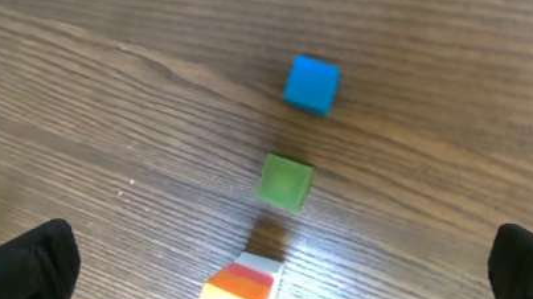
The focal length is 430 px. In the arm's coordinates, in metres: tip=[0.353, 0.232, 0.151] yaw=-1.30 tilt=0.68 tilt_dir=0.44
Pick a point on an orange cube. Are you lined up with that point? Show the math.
Orange cube: at (241, 291)
Spot straight below the gripper: (319, 210)
Offset right in the image ≈ -0.031 m
Offset up in the image ≈ -0.034 m
Image right, in the arm's axes = (cos(yaw), sin(yaw)) = (cos(-1.30), sin(-1.30)) = (0.267, -0.964)
Image up, in the arm's axes = (-sin(yaw), cos(yaw)) = (0.964, 0.267)
Move = offset right × image right + offset up × image up = -0.031 × (0.267, -0.964) + (-0.034) × (0.964, 0.267) = (-0.041, 0.021) m
Goal = tip + move = (0.353, 0.232) + (-0.041, 0.021) = (0.312, 0.253) m
Distance to move = √((-0.041)² + 0.021²) = 0.046 m
Lined up (within 0.02 m)? 0.046 ≥ 0.02, so no
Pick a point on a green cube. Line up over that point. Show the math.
Green cube: at (286, 183)
Spot straight below the gripper: (319, 210)
Offset right in the image ≈ -0.018 m
Offset up in the image ≈ 0.015 m
Image right, in the arm's axes = (cos(yaw), sin(yaw)) = (cos(-1.30), sin(-1.30)) = (0.267, -0.964)
Image up, in the arm's axes = (-sin(yaw), cos(yaw)) = (0.964, 0.267)
Move = offset right × image right + offset up × image up = -0.018 × (0.267, -0.964) + 0.015 × (0.964, 0.267) = (0.010, 0.021) m
Goal = tip + move = (0.353, 0.232) + (0.010, 0.021) = (0.363, 0.253) m
Distance to move = √(0.010² + 0.021²) = 0.023 m
Lined up to begin with (within 0.02 m)? 0.023 ≥ 0.02, so no
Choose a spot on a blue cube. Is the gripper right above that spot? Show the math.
Blue cube: at (311, 85)
Spot straight below the gripper: (319, 210)
Offset right in the image ≈ -0.004 m
Offset up in the image ≈ 0.069 m
Image right, in the arm's axes = (cos(yaw), sin(yaw)) = (cos(-1.30), sin(-1.30)) = (0.267, -0.964)
Image up, in the arm's axes = (-sin(yaw), cos(yaw)) = (0.964, 0.267)
Move = offset right × image right + offset up × image up = -0.004 × (0.267, -0.964) + 0.069 × (0.964, 0.267) = (0.065, 0.022) m
Goal = tip + move = (0.353, 0.232) + (0.065, 0.022) = (0.418, 0.254) m
Distance to move = √(0.065² + 0.022²) = 0.069 m
Lined up (within 0.02 m)? 0.069 ≥ 0.02, so no
